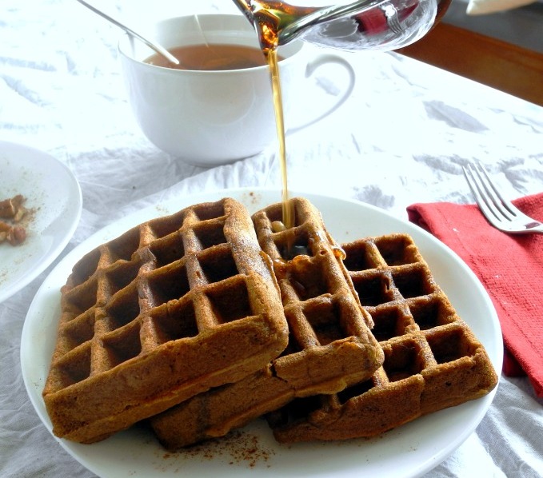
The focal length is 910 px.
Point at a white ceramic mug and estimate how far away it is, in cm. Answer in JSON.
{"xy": [217, 94], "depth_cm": 54.5}
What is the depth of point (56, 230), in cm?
50.8
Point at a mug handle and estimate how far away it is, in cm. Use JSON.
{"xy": [340, 99], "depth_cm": 58.4}
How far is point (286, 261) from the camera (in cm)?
46.4
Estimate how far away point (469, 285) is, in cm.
47.5
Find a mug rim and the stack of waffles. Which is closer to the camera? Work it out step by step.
Mug rim: pixel (184, 71), depth ≈ 53.5 cm
Stack of waffles: pixel (254, 332), depth ≈ 40.1 cm
Depths: 40.1 < 53.5
Closer to the camera: stack of waffles
